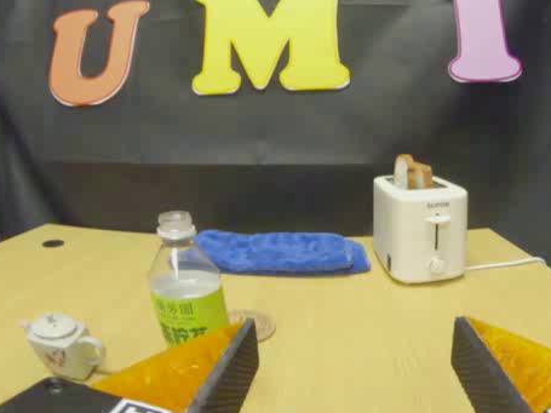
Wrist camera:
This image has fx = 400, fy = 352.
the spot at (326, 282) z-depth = 0.629 meters
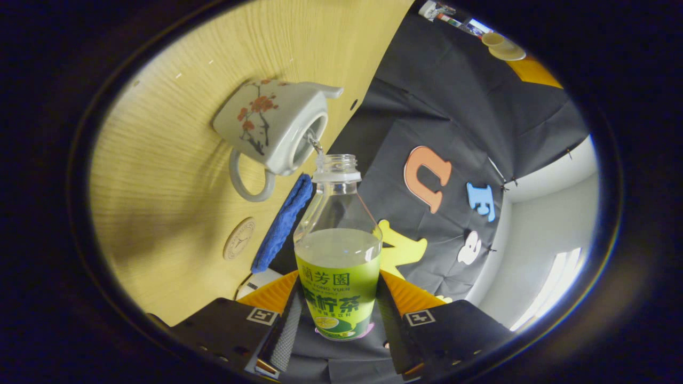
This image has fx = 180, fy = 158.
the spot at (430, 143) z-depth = 0.882 meters
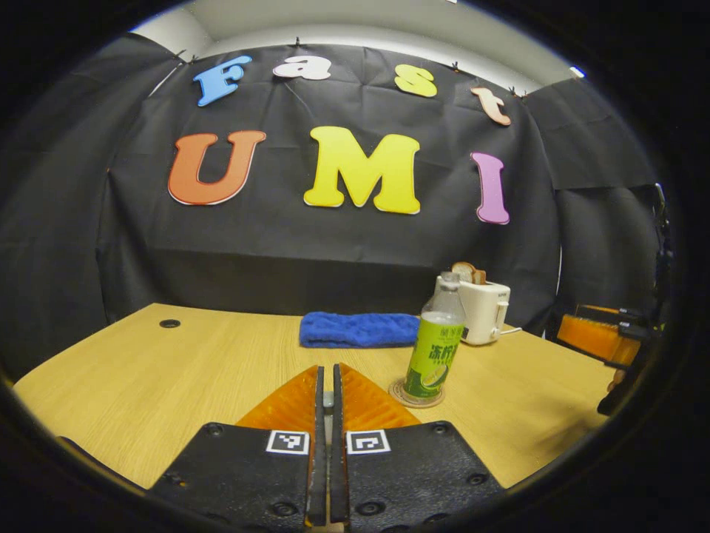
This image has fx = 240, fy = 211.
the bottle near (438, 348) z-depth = 0.246 meters
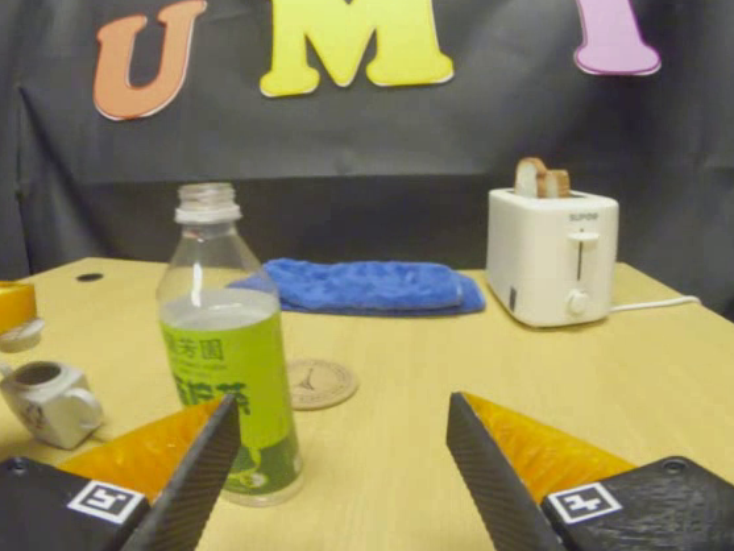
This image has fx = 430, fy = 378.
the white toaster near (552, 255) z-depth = 0.429 meters
